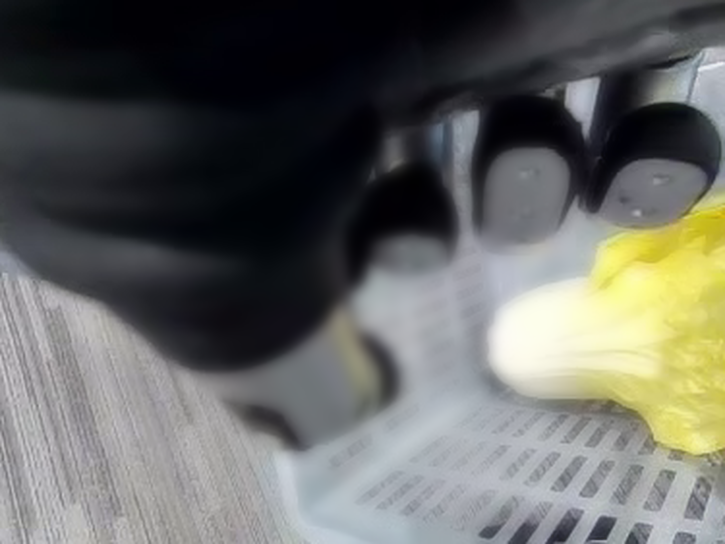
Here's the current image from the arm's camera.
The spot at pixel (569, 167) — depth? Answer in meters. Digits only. 0.099
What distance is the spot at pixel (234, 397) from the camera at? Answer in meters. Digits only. 0.094
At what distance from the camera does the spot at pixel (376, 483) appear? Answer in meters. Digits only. 0.315
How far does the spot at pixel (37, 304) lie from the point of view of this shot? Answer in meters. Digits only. 0.995
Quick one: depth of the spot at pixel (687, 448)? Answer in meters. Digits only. 0.279
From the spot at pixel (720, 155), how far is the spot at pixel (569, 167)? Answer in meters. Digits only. 0.026
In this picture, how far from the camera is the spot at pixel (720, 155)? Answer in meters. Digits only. 0.097
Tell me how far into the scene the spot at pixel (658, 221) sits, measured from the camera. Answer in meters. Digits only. 0.109
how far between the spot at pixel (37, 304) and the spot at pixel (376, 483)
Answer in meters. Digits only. 0.867
